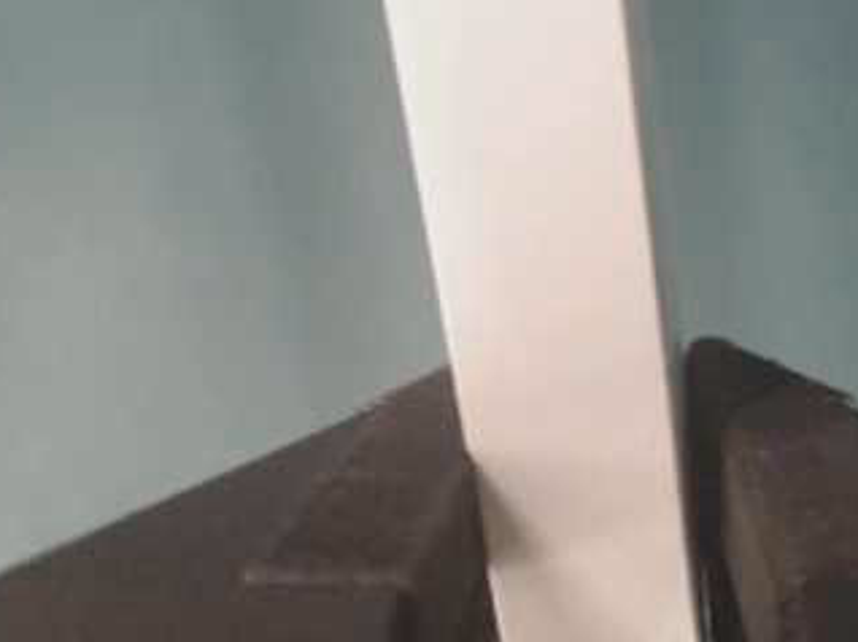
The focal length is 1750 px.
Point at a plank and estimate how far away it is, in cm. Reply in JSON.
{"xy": [535, 233], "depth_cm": 11.7}
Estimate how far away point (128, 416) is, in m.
0.382
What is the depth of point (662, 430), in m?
0.121
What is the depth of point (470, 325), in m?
0.119
